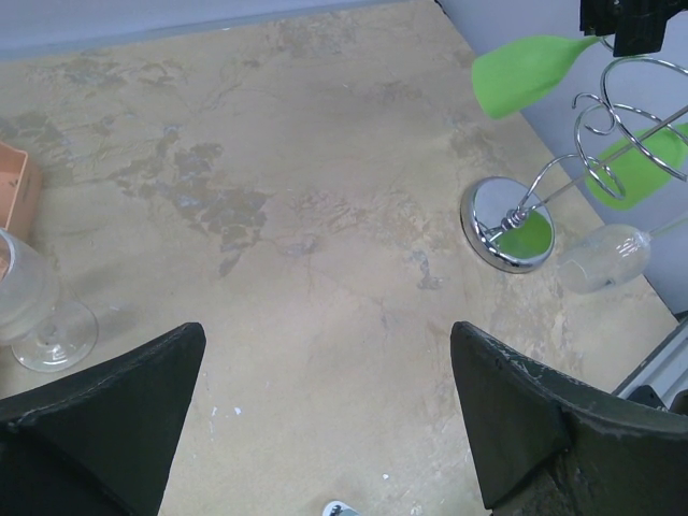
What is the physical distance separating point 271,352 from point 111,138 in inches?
12.01

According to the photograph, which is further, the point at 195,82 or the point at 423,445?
the point at 195,82

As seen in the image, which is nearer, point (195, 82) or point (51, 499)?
point (51, 499)

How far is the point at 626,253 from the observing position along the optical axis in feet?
1.47

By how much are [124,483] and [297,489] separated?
1.129 feet

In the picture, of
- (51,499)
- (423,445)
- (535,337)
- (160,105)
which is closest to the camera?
(51,499)

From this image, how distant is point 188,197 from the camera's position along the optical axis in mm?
475

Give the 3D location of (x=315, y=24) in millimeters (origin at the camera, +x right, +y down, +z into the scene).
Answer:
(-53, -370, 646)

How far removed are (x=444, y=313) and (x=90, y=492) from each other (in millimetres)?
469

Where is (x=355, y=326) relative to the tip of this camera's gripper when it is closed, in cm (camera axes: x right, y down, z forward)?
(1.5, 4.9, 32.8)

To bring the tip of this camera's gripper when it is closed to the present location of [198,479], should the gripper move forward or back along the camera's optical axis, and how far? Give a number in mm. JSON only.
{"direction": "forward", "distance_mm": 227}

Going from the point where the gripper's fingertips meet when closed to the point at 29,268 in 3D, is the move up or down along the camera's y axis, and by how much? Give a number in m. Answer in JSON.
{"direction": "up", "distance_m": 0.021}

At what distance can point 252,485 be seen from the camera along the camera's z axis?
1.266ft

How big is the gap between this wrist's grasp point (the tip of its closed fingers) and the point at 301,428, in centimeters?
30.7

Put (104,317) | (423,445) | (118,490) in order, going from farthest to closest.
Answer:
(423,445)
(104,317)
(118,490)

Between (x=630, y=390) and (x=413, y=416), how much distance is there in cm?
32.2

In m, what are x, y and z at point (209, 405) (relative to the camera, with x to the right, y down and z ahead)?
(-0.135, 0.139, 0.401)

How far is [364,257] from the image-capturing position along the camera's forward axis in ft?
1.69

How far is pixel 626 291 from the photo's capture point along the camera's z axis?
630 millimetres

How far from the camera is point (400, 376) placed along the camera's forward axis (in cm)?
47.0

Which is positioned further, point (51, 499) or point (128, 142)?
point (128, 142)

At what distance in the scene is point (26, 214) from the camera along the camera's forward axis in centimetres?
39.9

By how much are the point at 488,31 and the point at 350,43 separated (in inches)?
11.24

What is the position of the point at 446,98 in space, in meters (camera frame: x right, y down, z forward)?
(0.157, -0.263, 0.671)

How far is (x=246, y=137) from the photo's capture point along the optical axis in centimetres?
52.9

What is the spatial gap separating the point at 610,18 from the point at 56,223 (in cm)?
50.6

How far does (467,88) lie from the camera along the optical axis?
2.284ft
